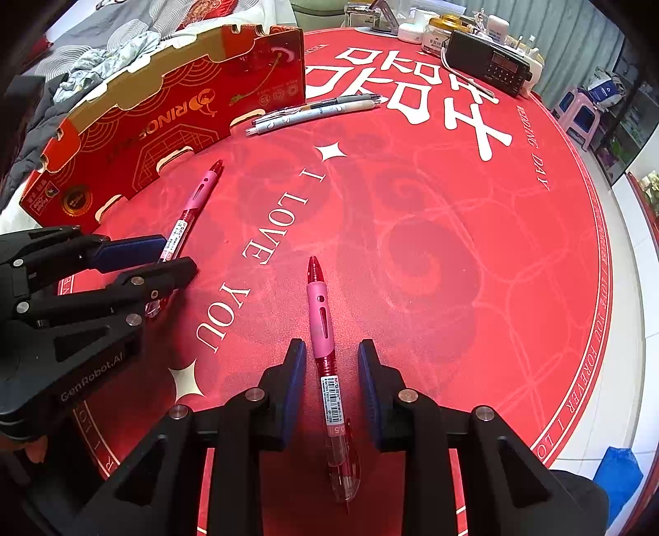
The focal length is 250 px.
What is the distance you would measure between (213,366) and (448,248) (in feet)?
0.522

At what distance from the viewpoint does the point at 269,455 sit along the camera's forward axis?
0.349ft

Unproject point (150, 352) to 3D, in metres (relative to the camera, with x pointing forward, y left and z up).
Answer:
(0.124, 0.112, -0.043)

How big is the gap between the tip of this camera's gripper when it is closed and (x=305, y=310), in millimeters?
27

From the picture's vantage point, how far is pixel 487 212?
0.544 ft

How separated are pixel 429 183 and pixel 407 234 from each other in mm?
56

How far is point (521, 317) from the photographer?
0.134 m

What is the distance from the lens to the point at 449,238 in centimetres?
15.5

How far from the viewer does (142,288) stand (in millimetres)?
92

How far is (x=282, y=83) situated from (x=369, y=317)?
0.717 ft

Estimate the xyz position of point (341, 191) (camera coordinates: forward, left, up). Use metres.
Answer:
(0.168, -0.007, 0.063)

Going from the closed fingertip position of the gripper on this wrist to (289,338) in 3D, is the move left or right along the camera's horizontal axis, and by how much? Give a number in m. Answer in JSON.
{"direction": "left", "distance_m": 0.023}

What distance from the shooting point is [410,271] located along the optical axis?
5.73 inches

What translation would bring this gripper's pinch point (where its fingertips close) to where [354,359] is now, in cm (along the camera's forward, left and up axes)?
(-0.3, -1.1, -0.3)

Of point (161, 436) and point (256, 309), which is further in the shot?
point (256, 309)

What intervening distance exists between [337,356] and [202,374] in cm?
7.6

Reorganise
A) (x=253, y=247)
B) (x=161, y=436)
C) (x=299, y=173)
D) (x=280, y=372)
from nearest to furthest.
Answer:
(x=161, y=436)
(x=280, y=372)
(x=253, y=247)
(x=299, y=173)

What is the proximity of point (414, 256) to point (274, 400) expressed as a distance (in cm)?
11.5

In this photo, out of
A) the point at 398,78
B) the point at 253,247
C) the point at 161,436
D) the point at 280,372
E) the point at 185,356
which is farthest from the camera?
the point at 398,78

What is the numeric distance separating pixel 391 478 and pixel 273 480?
0.062 meters

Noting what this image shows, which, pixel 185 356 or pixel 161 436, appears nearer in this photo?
pixel 161 436

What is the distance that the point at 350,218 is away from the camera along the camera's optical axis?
15.9cm

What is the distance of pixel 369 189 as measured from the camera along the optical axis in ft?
0.556

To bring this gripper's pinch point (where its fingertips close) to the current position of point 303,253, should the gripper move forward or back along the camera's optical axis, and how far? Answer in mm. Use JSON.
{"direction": "forward", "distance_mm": 20}

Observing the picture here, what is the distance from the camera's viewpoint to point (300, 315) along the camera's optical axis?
0.135m

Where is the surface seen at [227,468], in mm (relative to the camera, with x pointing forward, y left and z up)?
(47, 26, -46)

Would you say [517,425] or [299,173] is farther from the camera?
[299,173]
